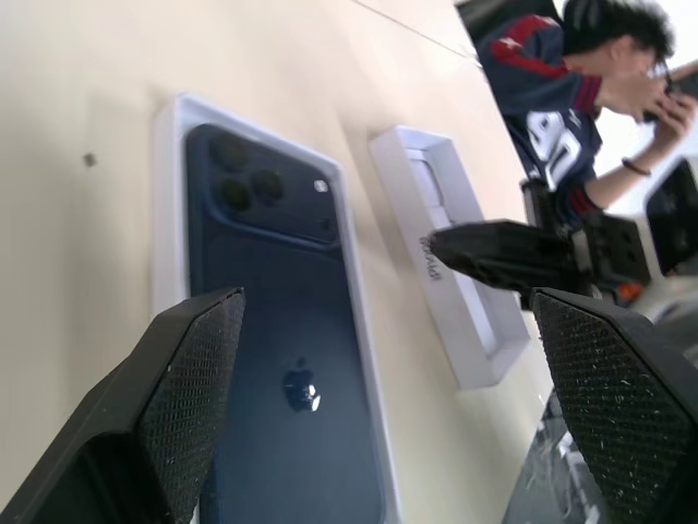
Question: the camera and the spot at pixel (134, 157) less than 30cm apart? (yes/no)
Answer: yes

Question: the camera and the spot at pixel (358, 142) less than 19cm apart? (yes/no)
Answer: no

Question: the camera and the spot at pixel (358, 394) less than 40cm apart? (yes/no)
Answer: yes

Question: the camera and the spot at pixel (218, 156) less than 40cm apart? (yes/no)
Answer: yes

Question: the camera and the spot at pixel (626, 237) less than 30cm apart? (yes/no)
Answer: yes

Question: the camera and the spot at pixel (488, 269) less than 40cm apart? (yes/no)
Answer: yes

